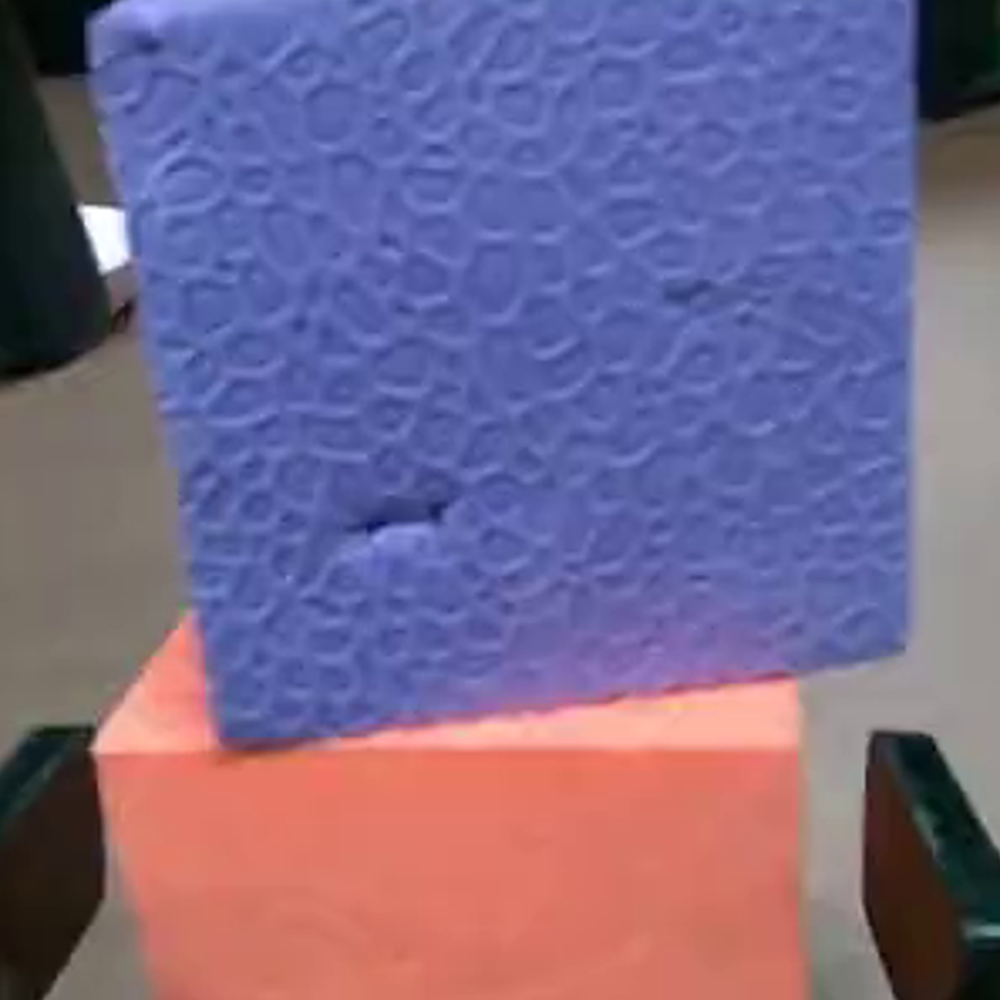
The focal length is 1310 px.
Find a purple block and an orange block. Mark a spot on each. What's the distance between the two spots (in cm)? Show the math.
Purple block: pixel (530, 237), depth ≈ 9.6 cm
Orange block: pixel (530, 914), depth ≈ 11.1 cm
Gap across the image ≈ 5.7 cm
Depth gap = 11.1 - 9.6 = 1.5 cm
Total distance = √(gap across the image² + depth gap²) = √(5.7² + 1.5²) = 5.9 cm
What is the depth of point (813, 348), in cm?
10.2
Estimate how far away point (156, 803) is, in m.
0.108
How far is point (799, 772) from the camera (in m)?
0.106
